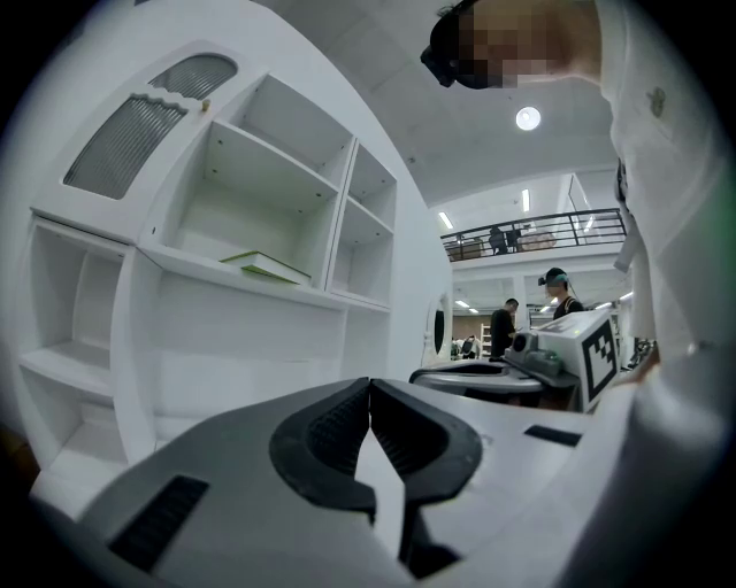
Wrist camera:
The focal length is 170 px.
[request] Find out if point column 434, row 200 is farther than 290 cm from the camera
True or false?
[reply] true
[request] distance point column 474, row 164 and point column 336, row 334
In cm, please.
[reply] 539.6 cm
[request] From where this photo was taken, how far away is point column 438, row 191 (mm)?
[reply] 4422 mm
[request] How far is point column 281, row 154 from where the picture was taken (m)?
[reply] 0.344 m
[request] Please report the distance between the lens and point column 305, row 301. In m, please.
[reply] 0.572 m
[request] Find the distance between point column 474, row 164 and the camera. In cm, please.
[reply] 353.4 cm
